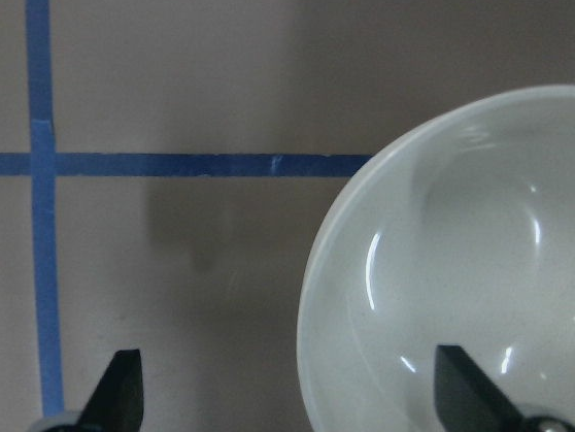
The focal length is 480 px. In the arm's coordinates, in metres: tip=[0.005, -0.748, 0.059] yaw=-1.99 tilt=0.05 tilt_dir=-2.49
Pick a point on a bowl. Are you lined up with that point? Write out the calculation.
Bowl: pixel (445, 243)
Going straight down, the gripper lands at: (271, 298)
Offset right in the image: about 0.075 m
Offset up in the image: about 0.025 m
Image right, in the arm's axes = (cos(yaw), sin(yaw)) = (cos(-1.99), sin(-1.99)) = (-0.407, -0.913)
Image up, in the arm's axes = (-sin(yaw), cos(yaw)) = (0.913, -0.407)
Move = offset right * image right + offset up * image up = 0.075 * (-0.407, -0.913) + 0.025 * (0.913, -0.407) = (-0.008, -0.079) m
Goal = tip + move = (0.005, -0.748) + (-0.008, -0.079) = (-0.003, -0.827) m
Distance to move = sqrt((-0.008)^2 + (-0.079)^2) = 0.079 m
Lined up (within 0.02 m)? 0.079 >= 0.02, so no
